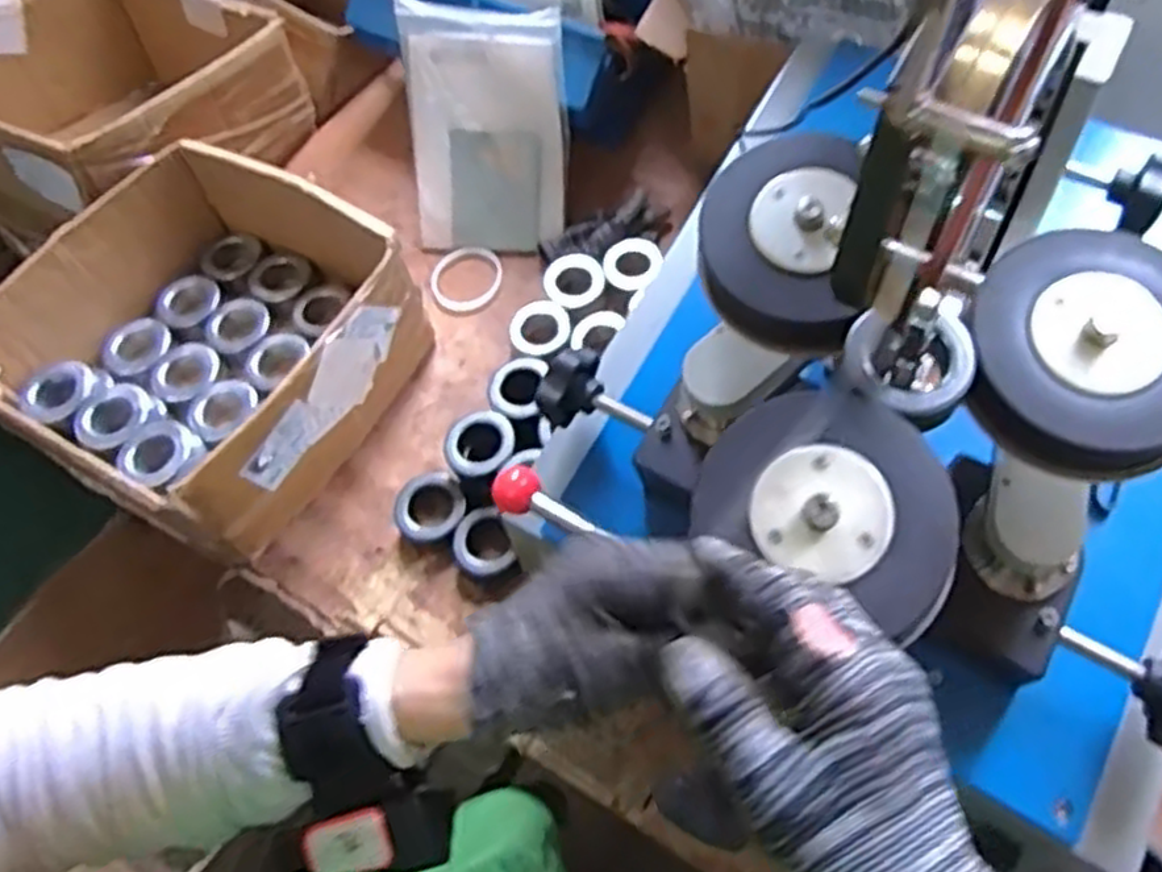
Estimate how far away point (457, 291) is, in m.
1.07
